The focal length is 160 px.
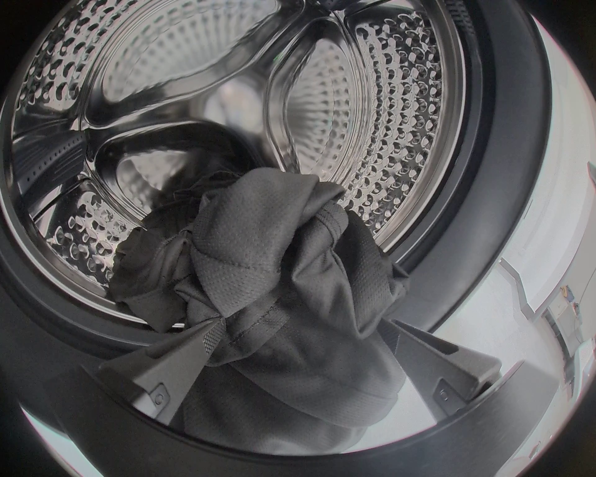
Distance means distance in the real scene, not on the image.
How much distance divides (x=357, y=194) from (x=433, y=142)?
0.164 m

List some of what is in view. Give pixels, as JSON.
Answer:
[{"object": "black garment", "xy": [279, 279]}]

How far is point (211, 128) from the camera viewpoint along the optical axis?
17.7 centimetres

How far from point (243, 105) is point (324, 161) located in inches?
7.49

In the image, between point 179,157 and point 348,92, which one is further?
point 348,92

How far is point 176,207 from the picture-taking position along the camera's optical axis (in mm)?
215

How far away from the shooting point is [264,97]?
17.3cm

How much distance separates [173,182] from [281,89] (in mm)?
219

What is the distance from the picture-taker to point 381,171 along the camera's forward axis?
0.256 meters

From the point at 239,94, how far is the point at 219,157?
3.77 inches

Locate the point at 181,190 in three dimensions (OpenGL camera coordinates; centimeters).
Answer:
(-18.6, 7.6, -21.8)

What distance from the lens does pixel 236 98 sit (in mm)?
163

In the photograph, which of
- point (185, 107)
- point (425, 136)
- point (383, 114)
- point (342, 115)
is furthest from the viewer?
point (342, 115)

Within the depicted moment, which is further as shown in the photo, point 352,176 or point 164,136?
point 352,176

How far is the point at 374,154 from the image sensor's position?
0.864 feet

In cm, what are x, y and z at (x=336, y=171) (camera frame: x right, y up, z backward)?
(8.4, 14.2, -32.4)

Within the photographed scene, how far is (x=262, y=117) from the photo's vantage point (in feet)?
0.625

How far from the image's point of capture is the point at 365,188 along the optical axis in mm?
287
